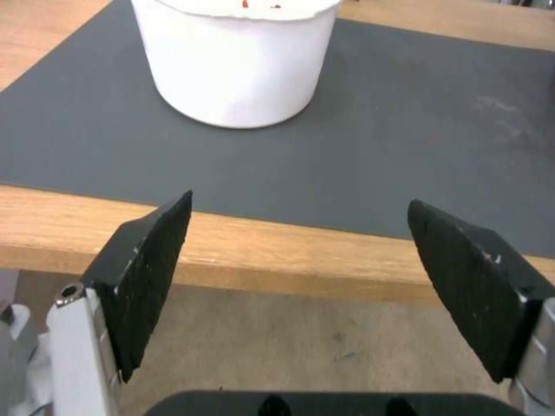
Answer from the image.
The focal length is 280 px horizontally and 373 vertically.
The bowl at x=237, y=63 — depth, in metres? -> approximately 0.233 metres
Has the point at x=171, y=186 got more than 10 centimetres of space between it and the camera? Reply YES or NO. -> YES
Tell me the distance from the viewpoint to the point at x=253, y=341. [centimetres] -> approximately 92.7 centimetres
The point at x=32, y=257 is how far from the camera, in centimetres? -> approximately 19.2 centimetres
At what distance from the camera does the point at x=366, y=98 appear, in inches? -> approximately 13.6 inches
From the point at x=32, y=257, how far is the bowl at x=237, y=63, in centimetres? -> approximately 18.3 centimetres
